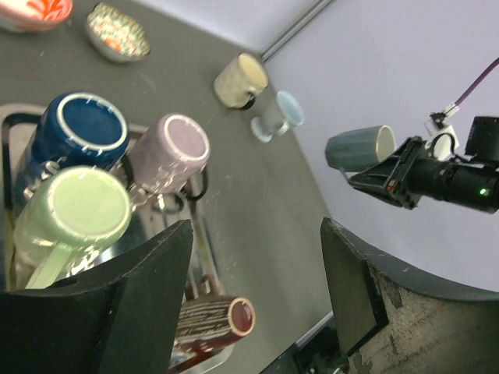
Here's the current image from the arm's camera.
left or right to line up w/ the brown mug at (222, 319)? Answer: left
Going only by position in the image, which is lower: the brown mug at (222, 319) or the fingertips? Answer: the brown mug at (222, 319)
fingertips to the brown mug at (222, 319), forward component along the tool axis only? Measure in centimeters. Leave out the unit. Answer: 2.3
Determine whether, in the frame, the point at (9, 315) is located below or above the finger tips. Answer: below
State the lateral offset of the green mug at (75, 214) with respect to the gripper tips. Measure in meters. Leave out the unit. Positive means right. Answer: -0.157
